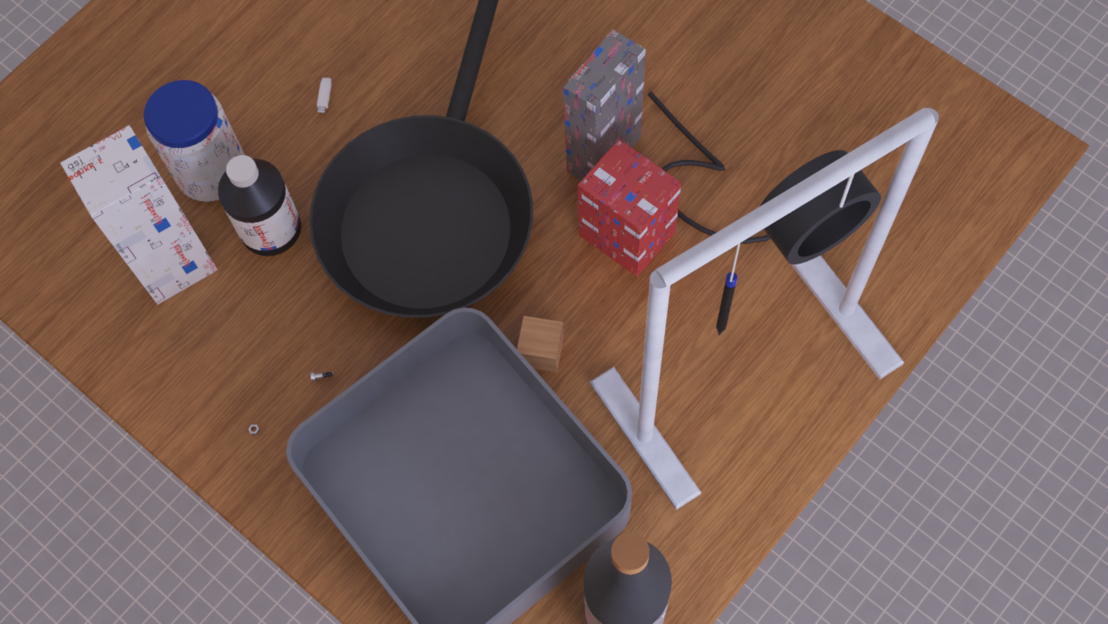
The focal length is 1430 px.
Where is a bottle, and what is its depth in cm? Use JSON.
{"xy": [627, 583], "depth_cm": 116.6}
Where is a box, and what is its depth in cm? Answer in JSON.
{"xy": [138, 214], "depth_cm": 138.4}
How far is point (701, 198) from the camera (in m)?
1.573
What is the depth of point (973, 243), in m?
1.543
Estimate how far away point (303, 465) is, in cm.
146.8
